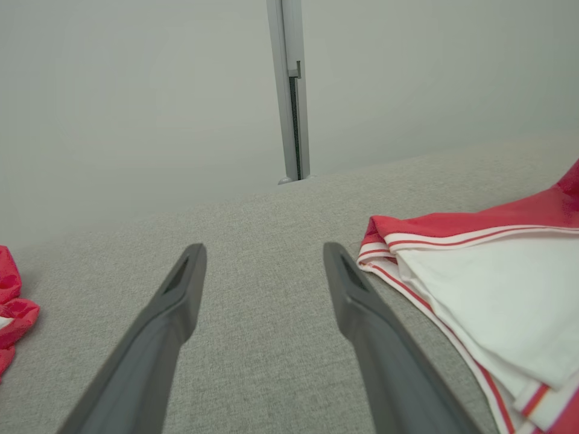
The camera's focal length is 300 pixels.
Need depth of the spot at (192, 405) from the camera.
16.2 centimeters
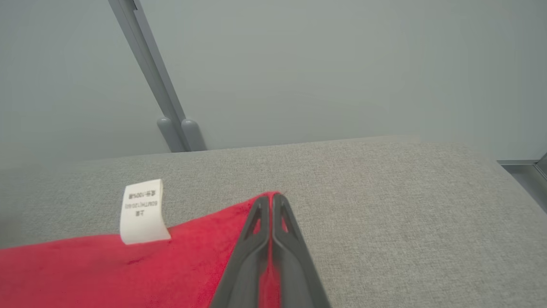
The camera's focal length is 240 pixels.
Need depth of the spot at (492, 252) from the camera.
18.7 centimeters
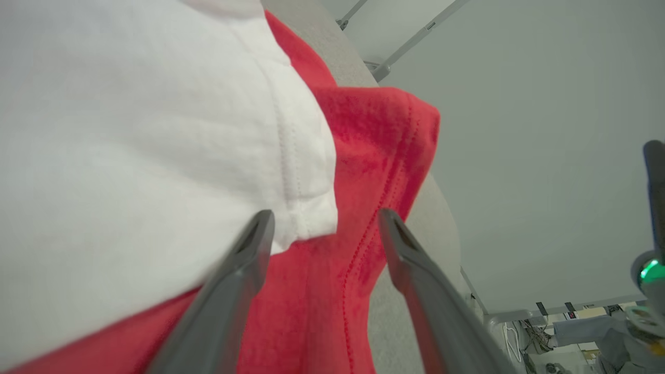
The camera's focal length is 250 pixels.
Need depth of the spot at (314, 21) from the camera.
29.6 centimeters
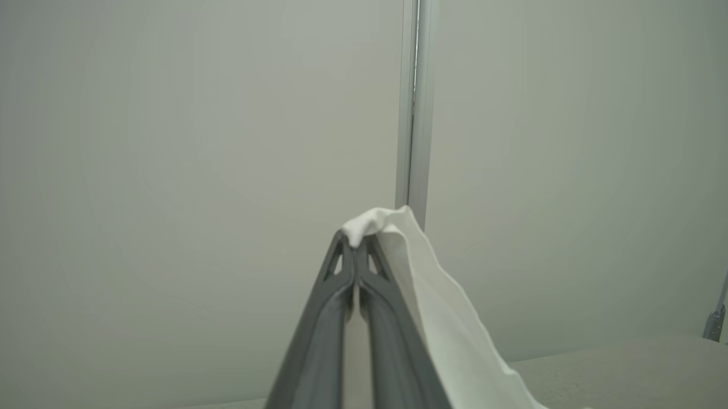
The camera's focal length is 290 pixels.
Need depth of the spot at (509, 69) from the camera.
59.9 centimeters
